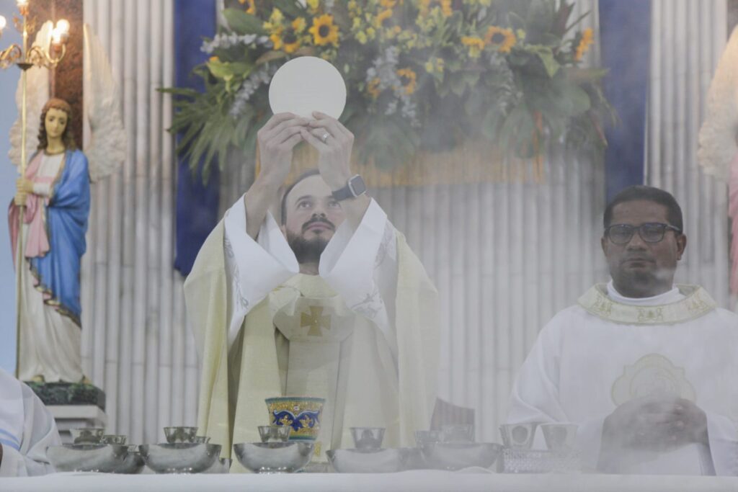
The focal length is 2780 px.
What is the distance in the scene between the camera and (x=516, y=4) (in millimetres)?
6129

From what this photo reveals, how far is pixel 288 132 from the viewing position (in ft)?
21.9

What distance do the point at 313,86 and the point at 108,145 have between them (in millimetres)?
6262

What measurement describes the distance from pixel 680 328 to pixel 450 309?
61 cm

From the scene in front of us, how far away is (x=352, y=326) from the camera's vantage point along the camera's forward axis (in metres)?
7.40

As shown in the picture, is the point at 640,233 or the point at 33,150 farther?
the point at 33,150

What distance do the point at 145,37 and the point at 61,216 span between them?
136 cm

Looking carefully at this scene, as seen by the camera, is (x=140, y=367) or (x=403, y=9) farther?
(x=140, y=367)

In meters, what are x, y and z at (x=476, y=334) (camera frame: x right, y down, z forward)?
(0.27, 0.22, 6.89)

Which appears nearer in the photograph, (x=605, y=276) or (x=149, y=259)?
(x=605, y=276)

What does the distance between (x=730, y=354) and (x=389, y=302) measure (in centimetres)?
97

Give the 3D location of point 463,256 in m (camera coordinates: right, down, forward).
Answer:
(0.22, 0.02, 6.48)

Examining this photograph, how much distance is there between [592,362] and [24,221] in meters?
5.73

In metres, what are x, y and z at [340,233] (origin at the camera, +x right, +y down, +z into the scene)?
(-0.07, -0.03, 7.16)

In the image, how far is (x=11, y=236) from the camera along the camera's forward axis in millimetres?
12781

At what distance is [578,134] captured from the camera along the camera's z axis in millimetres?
6258

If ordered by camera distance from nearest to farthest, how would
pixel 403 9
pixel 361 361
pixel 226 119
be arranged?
1. pixel 403 9
2. pixel 361 361
3. pixel 226 119

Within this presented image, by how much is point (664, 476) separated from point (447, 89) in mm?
1809

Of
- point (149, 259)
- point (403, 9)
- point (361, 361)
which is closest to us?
point (403, 9)

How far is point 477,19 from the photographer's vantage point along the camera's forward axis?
5.99 meters

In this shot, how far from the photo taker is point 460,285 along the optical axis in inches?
277

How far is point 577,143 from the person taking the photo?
20.8 feet

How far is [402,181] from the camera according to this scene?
6937 millimetres
